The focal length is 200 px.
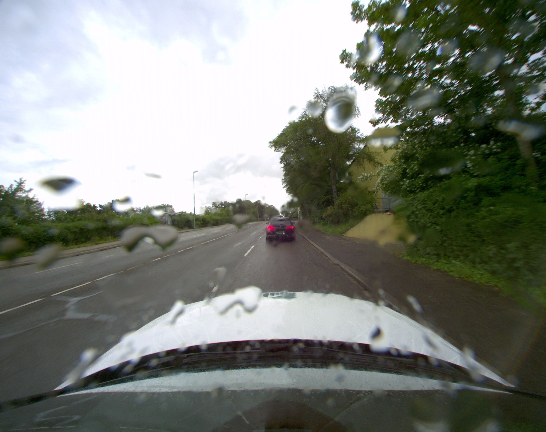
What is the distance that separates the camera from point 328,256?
25.0 feet

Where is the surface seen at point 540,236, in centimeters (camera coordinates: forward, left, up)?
(318, -410, -33)

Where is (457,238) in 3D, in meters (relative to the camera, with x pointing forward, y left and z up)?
(4.48, -3.96, -0.51)

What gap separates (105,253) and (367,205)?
1707 cm

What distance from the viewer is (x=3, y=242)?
1030 cm

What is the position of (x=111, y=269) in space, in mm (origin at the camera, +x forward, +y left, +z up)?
(6331, 5131, -1685)

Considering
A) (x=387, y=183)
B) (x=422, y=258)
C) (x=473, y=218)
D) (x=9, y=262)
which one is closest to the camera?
(x=473, y=218)

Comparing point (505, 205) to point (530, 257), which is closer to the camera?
point (530, 257)

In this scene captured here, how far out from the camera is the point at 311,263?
6.62m

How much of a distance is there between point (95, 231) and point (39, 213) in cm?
377

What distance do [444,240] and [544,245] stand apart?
1.72 metres

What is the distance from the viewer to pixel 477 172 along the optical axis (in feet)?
18.9

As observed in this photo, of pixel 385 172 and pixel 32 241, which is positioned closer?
pixel 385 172

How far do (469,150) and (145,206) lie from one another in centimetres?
4231

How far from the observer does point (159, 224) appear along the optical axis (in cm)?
2478

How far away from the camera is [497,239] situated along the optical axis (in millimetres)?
3864

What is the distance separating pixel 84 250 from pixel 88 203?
70944 mm

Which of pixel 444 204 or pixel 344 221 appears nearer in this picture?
pixel 444 204

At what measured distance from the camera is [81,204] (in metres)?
64.1

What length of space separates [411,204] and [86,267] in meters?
10.8

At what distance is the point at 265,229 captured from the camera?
1188 cm

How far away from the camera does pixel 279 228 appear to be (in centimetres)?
1198

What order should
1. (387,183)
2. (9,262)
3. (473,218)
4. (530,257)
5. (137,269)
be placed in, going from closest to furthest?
(530,257) → (473,218) → (137,269) → (387,183) → (9,262)
